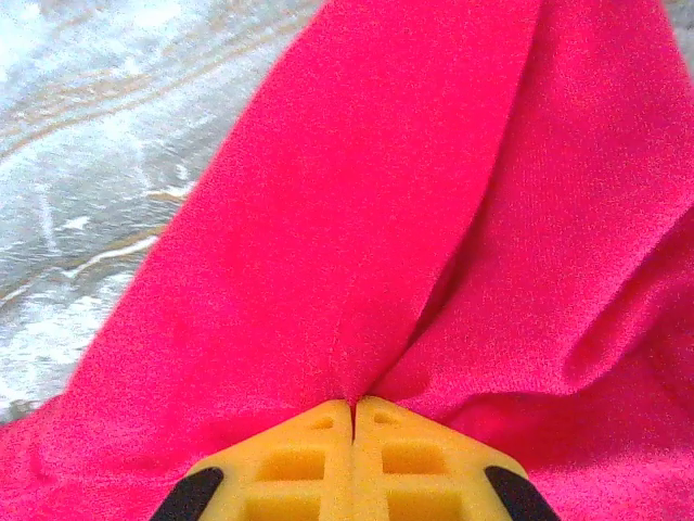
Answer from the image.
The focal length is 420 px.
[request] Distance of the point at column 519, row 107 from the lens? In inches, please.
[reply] 3.9 in
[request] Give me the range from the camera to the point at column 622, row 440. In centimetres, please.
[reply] 8.9 cm
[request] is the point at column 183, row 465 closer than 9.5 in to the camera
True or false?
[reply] True
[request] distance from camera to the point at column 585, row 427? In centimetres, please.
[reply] 9.1 cm
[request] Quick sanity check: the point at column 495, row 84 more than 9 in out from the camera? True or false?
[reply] False
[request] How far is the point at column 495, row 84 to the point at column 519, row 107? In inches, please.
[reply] 0.3 in
